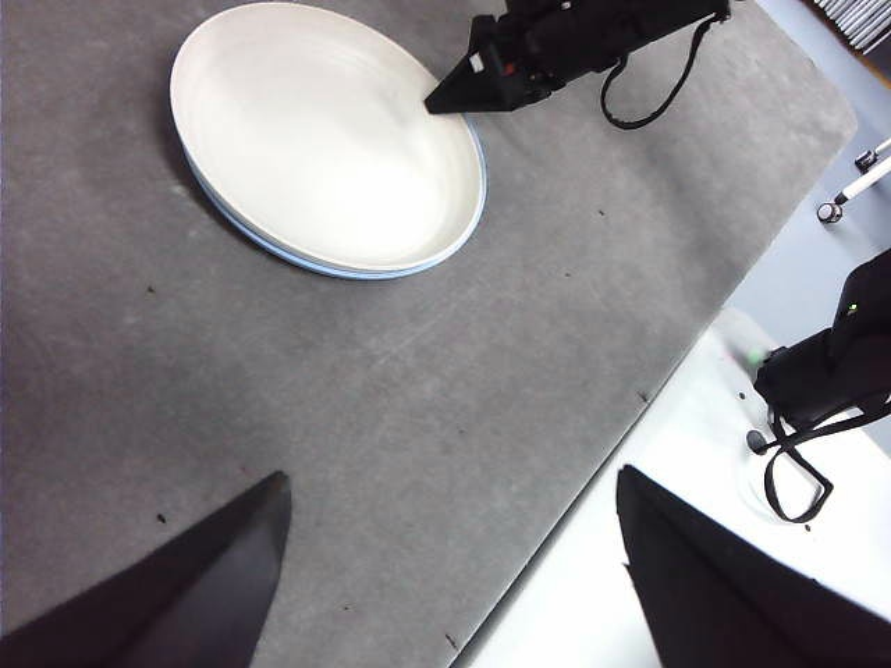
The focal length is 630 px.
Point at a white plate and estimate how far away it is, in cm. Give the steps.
Location: (311, 135)
Endpoints: (187, 39), (464, 240)
Apparent size = √((464 - 187)² + (240 - 39)²) = 342 px
Real size ≈ 21.1 cm
Distance from the camera = focal length × real size / apparent size = 630 × 21.1 / 342 = 38.9 cm
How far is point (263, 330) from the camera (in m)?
0.363
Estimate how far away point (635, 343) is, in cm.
48.3
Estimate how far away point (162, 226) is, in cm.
36.3
